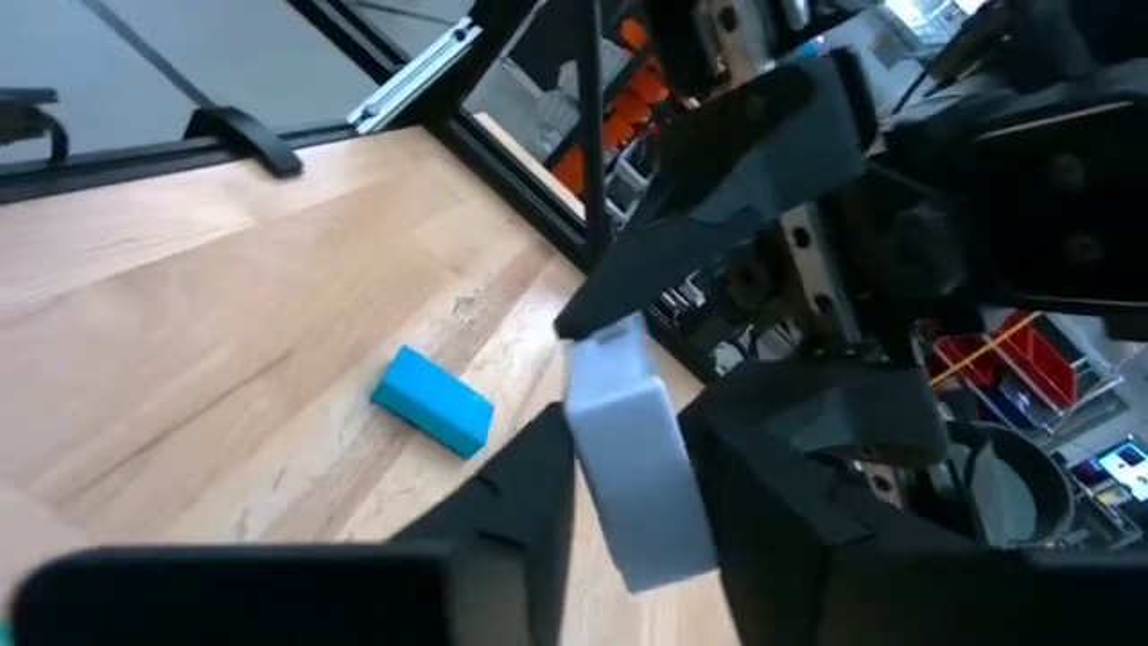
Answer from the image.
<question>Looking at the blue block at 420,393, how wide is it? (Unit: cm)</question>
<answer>3.2 cm.</answer>
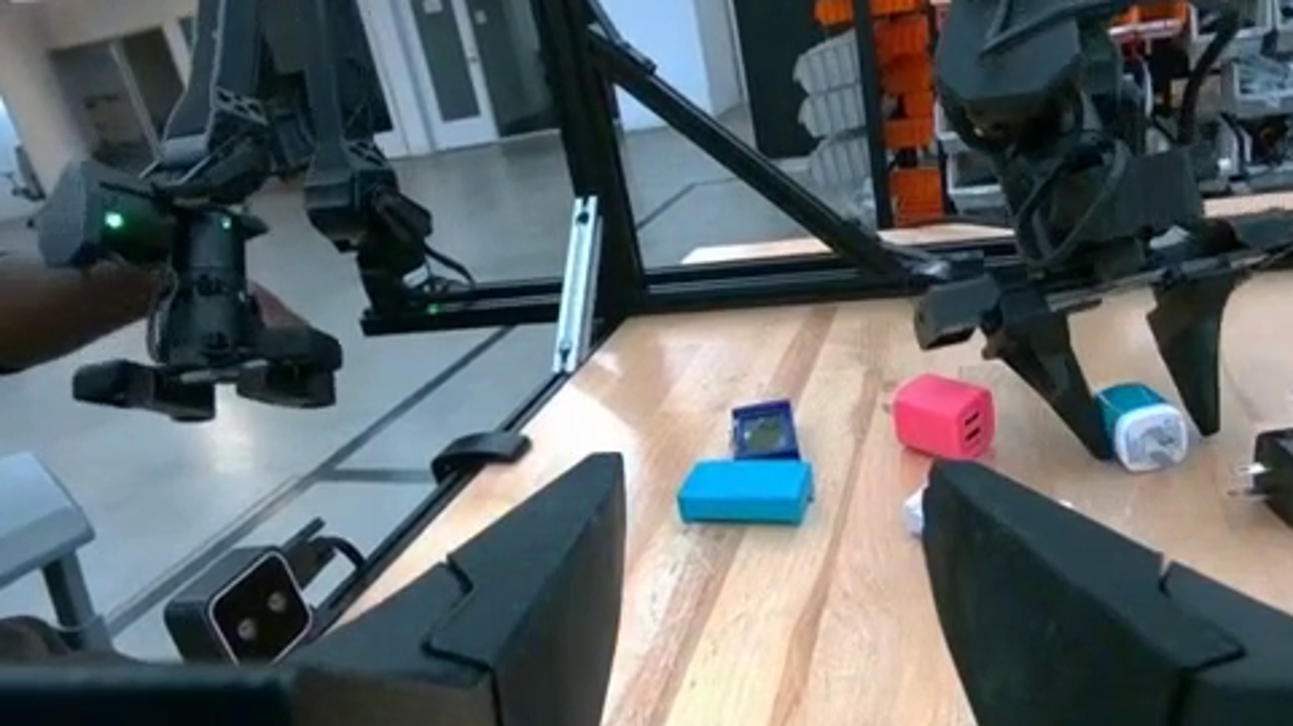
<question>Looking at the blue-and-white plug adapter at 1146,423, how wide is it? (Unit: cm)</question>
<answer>3.3 cm.</answer>
